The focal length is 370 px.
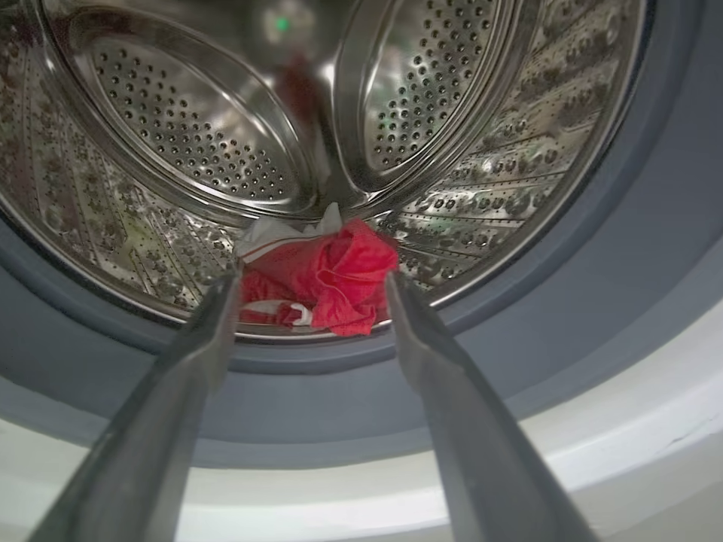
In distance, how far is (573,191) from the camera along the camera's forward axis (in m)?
0.198

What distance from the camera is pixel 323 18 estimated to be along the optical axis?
398mm

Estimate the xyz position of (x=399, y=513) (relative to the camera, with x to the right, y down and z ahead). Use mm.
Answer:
(26, 172, 267)

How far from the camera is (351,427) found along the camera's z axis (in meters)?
0.214

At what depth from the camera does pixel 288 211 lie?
547 mm

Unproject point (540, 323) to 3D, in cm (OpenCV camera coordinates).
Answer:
(9.1, 2.7, 20.0)

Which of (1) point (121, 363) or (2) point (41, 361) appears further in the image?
(1) point (121, 363)

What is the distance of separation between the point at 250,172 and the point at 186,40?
6.92 inches

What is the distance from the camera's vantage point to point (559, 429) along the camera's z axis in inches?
9.23

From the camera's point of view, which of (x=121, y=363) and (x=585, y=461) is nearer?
(x=121, y=363)

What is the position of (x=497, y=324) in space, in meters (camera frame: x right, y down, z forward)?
(0.076, 0.030, 0.219)

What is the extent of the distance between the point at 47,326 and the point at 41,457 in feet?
0.302

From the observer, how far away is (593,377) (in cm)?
18.1

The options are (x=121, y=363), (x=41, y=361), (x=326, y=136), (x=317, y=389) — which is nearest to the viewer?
(x=41, y=361)

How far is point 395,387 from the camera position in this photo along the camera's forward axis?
226 millimetres

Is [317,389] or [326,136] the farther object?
[326,136]

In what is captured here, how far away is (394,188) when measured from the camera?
0.545 meters

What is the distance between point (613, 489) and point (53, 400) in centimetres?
32.8

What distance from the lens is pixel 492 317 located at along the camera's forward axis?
22.4 cm

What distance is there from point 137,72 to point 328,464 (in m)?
0.455

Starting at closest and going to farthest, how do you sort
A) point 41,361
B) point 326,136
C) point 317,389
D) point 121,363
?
point 41,361, point 121,363, point 317,389, point 326,136

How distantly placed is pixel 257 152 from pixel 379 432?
40.3 centimetres

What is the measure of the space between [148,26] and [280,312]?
355mm
